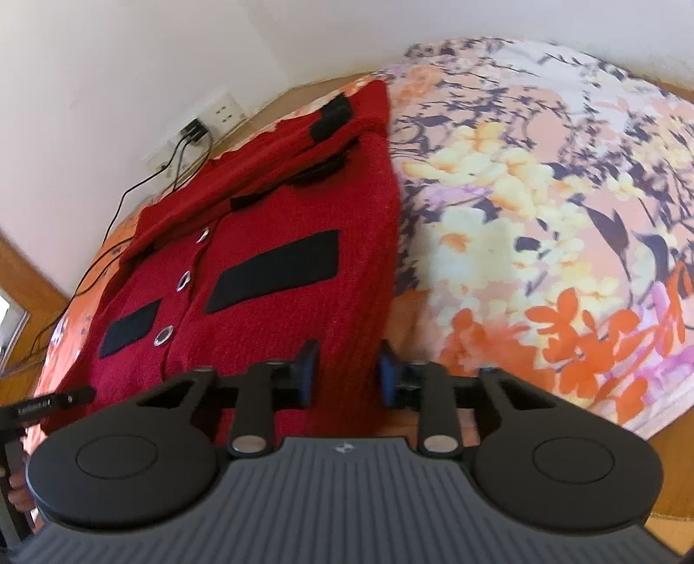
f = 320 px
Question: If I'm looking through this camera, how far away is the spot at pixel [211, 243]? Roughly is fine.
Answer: It's 33 centimeters away.

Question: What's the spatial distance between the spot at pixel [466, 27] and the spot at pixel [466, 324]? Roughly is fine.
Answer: Estimated: 46 centimeters.

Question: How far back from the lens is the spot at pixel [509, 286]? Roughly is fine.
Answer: It's 16 centimeters away.

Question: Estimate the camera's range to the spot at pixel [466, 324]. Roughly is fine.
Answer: Looks like 15 centimeters.

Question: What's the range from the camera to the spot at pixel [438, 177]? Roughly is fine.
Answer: 24 centimeters or so.

